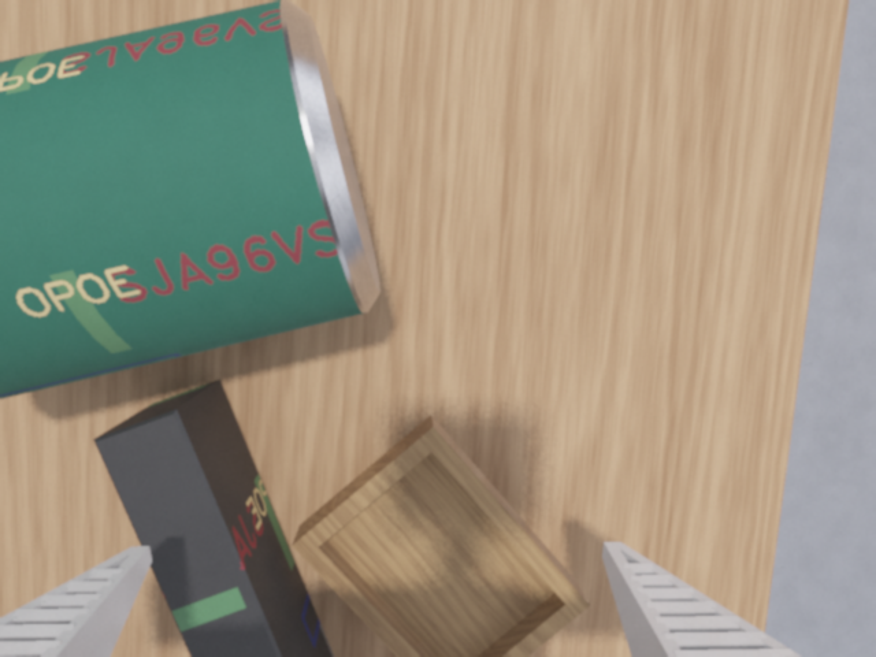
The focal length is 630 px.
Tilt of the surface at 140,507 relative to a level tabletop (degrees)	0°
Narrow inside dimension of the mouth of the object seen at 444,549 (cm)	4.5 centimeters
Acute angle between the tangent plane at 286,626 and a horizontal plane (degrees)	90°
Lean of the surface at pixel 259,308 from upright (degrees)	37°
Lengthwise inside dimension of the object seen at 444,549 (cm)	6.5 centimeters
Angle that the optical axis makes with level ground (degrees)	82°
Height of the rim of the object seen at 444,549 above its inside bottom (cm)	0.9 centimeters
